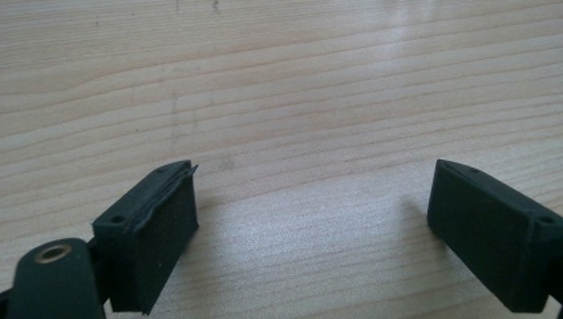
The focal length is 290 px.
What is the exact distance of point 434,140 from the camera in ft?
0.399

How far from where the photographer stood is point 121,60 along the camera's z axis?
0.143 metres

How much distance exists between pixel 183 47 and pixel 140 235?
0.114 metres

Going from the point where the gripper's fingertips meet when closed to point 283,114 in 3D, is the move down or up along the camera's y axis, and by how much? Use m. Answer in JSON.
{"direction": "up", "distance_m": 0.027}

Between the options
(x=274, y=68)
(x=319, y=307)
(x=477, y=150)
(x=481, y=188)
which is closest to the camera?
(x=481, y=188)

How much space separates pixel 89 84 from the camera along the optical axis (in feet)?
0.447

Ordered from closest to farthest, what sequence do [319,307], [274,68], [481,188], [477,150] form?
[481,188] → [319,307] → [477,150] → [274,68]

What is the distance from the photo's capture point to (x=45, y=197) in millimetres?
111

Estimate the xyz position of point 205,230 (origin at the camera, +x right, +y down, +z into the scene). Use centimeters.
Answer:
(-2.8, 2.6, 10.5)

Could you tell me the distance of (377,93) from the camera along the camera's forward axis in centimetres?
13.3

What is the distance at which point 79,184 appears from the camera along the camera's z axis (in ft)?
0.372

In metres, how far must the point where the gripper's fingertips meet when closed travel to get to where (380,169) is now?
0.030

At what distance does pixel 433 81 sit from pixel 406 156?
4.4 centimetres

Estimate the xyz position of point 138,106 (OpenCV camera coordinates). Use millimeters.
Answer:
(-65, -24, 130)

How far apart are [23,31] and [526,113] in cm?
25.2

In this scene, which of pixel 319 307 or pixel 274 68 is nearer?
pixel 319 307

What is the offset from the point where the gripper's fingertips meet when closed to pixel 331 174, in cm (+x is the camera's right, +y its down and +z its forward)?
(1.0, -0.1, 0.1)

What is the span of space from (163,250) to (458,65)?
5.93 inches

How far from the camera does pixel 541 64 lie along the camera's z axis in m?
0.139

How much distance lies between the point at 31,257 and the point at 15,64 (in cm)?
13.5

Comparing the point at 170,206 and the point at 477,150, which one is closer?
the point at 170,206

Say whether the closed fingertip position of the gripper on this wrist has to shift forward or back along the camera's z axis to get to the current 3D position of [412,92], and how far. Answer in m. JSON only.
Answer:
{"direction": "forward", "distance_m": 0.019}

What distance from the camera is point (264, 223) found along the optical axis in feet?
0.348

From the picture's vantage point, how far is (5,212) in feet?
0.355

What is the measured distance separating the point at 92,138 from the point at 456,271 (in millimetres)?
151

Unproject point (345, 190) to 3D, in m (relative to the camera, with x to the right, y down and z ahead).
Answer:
(0.025, 0.012, 0.112)

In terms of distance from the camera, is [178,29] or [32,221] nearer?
[32,221]
